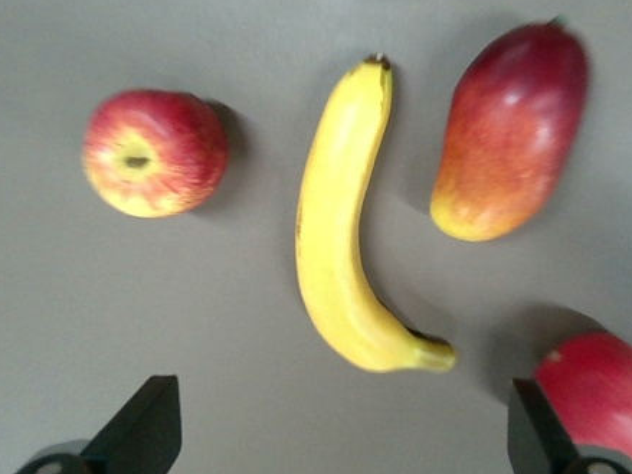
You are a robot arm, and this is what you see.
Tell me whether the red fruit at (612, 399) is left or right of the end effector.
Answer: right
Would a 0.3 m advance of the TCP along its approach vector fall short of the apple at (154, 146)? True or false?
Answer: false
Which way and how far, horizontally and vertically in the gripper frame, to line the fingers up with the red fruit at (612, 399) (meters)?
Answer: right: 0.13 m, down: 0.05 m
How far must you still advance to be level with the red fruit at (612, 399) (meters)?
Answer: 0.11 m
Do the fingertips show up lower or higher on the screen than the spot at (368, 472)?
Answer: higher
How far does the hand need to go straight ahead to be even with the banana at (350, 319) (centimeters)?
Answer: 16 cm
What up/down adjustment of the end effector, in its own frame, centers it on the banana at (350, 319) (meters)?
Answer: down: 0.02 m
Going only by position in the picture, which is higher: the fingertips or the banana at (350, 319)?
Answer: the banana at (350, 319)
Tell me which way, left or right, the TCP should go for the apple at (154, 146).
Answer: left
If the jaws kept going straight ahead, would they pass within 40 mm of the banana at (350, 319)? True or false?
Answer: true
